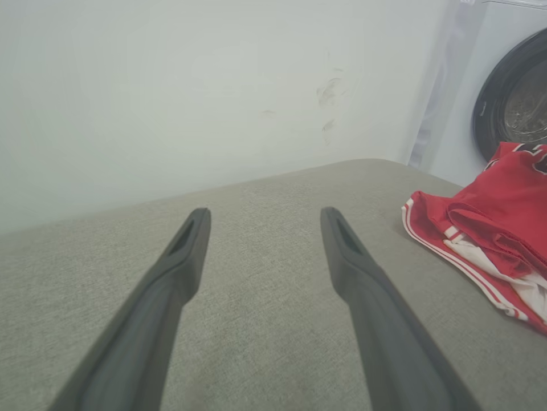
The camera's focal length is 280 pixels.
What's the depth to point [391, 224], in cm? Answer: 35.4 centimetres
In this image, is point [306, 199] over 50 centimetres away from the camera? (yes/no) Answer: no
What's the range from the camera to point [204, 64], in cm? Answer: 51.9 centimetres
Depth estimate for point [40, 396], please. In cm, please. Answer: 15.7 centimetres
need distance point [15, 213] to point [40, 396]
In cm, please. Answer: 42.5 centimetres
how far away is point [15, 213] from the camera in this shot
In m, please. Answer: 0.450 metres
